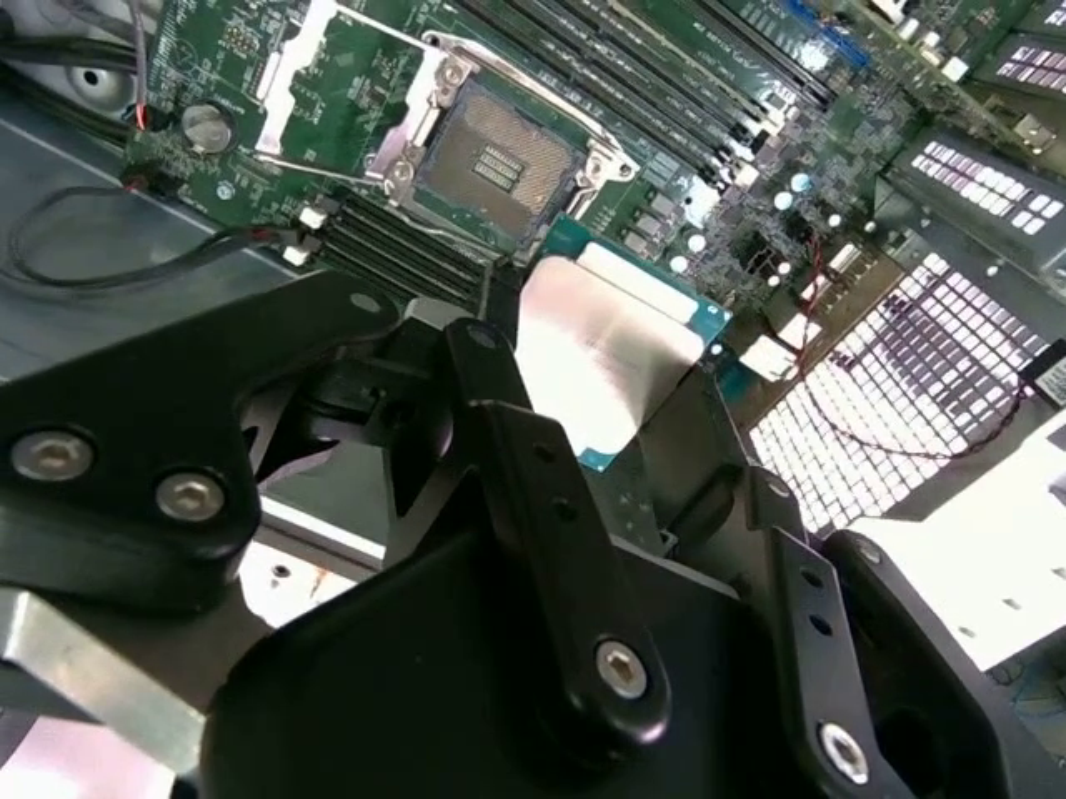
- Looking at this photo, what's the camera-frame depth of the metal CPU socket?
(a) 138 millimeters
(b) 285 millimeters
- (b)
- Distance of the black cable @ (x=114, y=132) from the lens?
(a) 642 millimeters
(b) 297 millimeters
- (b)
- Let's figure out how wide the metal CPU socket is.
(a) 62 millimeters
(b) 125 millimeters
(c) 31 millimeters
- (a)
